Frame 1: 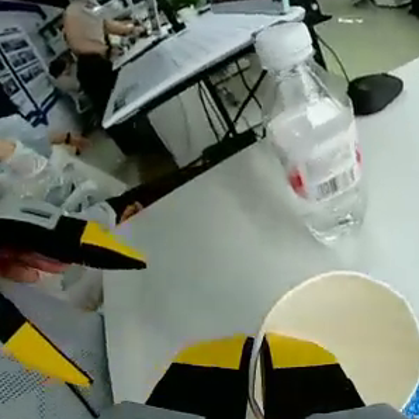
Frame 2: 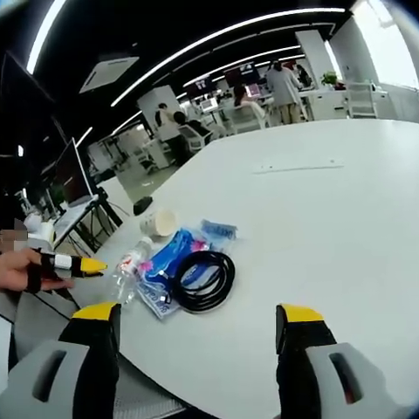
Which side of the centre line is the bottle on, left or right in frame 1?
Right

